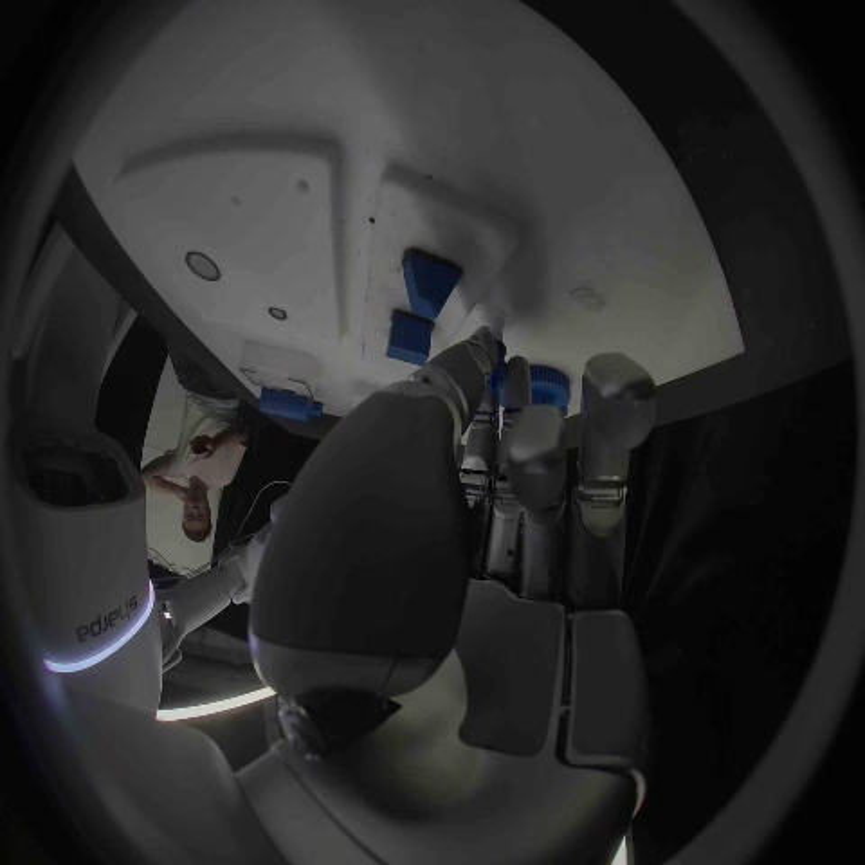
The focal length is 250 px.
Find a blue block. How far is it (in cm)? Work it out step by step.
Position in the image: (431, 280)
Edge pixels: (414, 311), (436, 257)
Size in the image = √((436 - 414)² + (311 - 257)²) = 58 px
Real size ≈ 2.0 cm
Depth = focal length · real size / size in the image = 250 · 2.0 / 58 = 8.6 cm
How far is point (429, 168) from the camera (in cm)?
6.3
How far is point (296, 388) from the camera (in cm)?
20.5
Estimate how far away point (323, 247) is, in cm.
8.4
